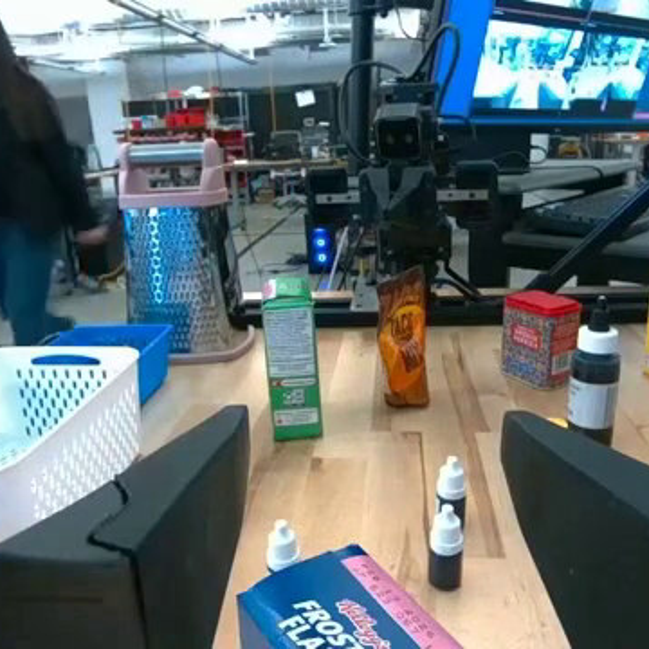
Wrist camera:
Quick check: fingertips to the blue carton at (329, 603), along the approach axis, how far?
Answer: 2.9 cm forward.
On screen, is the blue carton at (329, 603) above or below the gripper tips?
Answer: Below.
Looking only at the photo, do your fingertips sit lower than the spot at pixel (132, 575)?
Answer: No.
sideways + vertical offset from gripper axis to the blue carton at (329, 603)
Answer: 0.9 cm left, 7.0 cm down.
